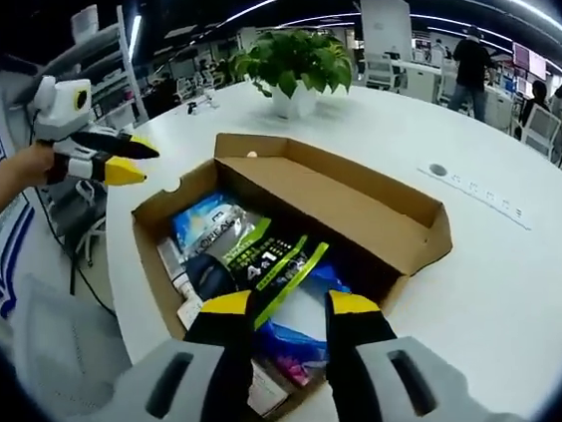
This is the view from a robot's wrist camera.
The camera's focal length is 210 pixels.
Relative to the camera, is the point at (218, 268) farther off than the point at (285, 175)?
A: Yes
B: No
B

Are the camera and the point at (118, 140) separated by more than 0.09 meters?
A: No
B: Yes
B

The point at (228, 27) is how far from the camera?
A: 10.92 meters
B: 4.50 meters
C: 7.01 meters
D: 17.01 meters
B

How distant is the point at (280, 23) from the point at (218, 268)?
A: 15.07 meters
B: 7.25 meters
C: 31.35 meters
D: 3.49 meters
B

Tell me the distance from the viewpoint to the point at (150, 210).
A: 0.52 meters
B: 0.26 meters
B

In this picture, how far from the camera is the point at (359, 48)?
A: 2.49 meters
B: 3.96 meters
B

